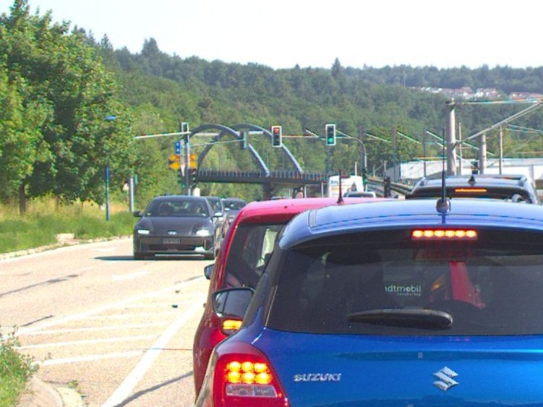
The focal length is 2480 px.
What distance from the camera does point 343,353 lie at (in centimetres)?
796

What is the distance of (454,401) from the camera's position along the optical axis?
757 cm

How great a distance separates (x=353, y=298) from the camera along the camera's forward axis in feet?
29.8

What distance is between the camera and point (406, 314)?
29.4 feet

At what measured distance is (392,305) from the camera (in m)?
7.97

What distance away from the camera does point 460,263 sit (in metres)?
7.96

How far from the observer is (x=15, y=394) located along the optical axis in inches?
629
